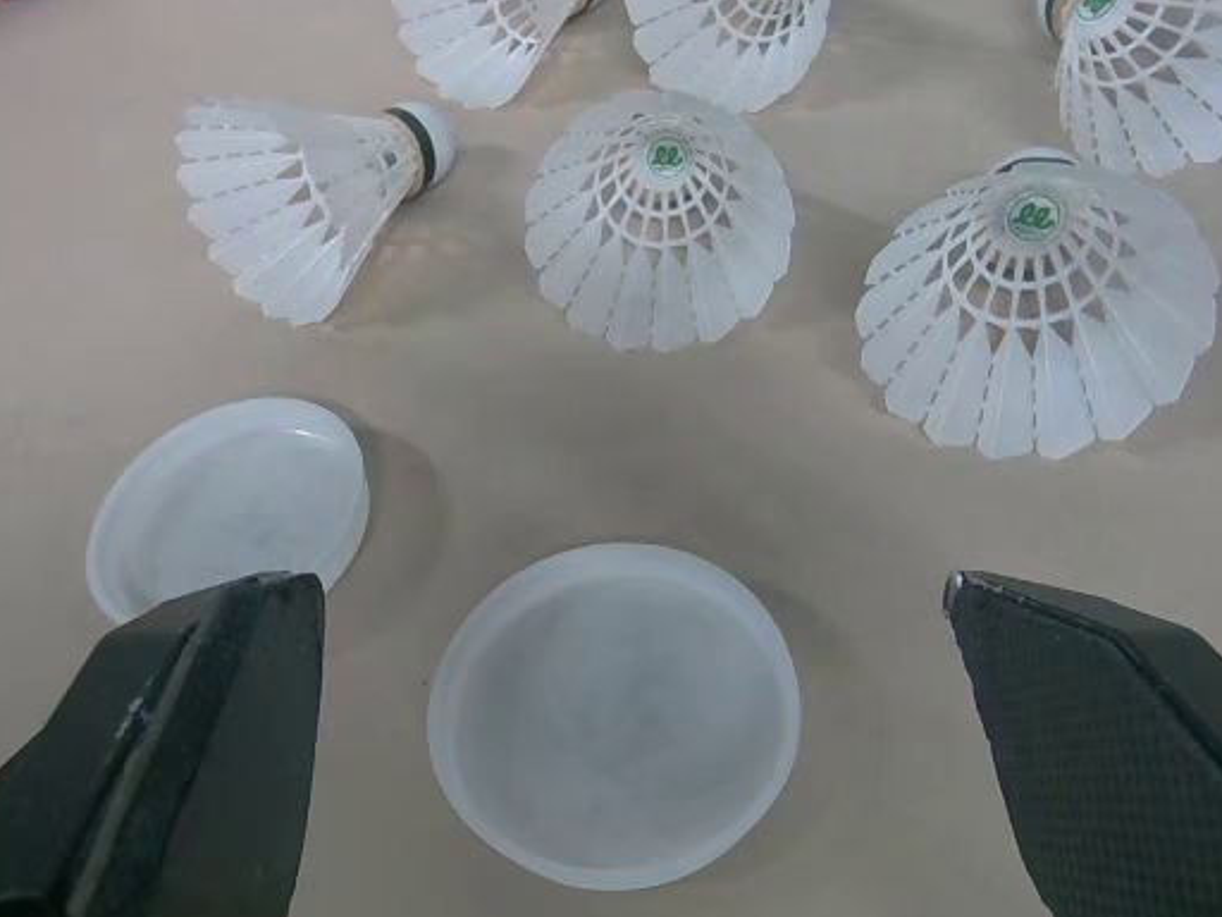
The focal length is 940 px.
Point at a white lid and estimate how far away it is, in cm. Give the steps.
Pixel: (254, 488)
Edge pixels: (94, 526), (362, 482)
Size in pixels = sqrt((362 - 94)^2 + (526 - 482)^2) = 272 px
True size ≈ 6.5 cm
Distance = focal length * true size / size in pixels = 940 * 6.5 / 272 = 22.5 cm
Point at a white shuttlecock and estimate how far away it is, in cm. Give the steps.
Pixel: (297, 189)
Edge pixels: (317, 111), (317, 321)
Size in pixels = 321 - 111 = 210 px
True size ≈ 5.6 cm
Distance = focal length * true size / size in pixels = 940 * 5.6 / 210 = 25.1 cm
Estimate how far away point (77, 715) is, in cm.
6.5
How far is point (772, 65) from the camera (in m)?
0.272
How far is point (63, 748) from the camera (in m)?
0.061
